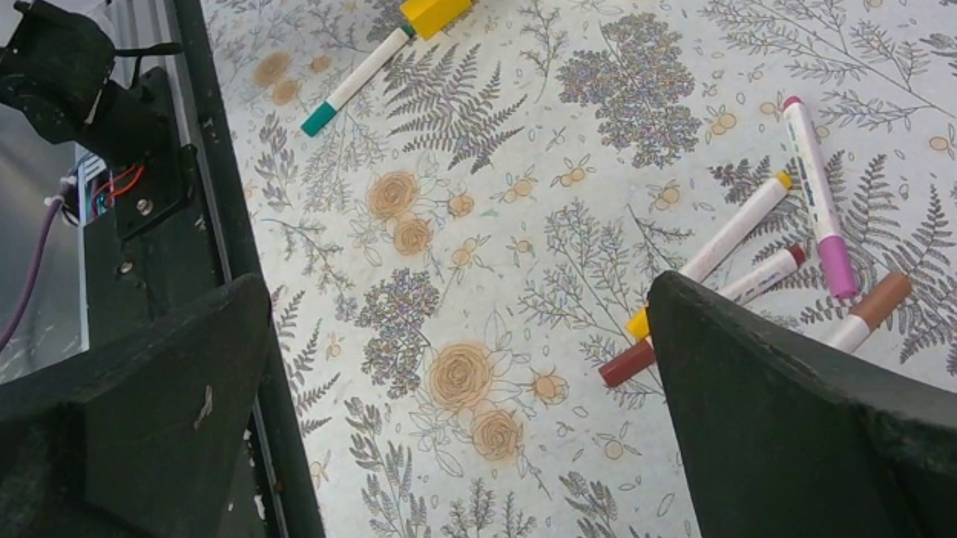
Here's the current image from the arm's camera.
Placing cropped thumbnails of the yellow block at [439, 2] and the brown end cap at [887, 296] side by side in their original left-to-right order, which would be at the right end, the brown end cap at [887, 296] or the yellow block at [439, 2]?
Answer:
The brown end cap
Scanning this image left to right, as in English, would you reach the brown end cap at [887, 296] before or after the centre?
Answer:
After
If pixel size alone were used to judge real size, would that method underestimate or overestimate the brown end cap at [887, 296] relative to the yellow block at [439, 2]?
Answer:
Overestimate
